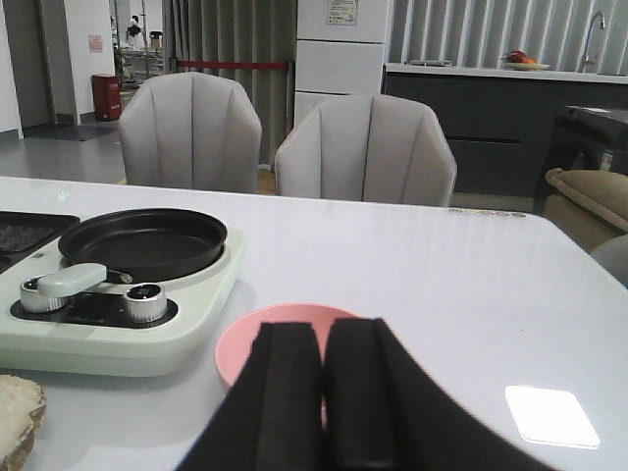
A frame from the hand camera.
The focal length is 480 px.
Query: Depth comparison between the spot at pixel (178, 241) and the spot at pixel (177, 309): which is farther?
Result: the spot at pixel (178, 241)
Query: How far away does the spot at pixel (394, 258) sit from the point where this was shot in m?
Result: 0.672 m
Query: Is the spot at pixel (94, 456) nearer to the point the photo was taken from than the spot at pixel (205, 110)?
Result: yes
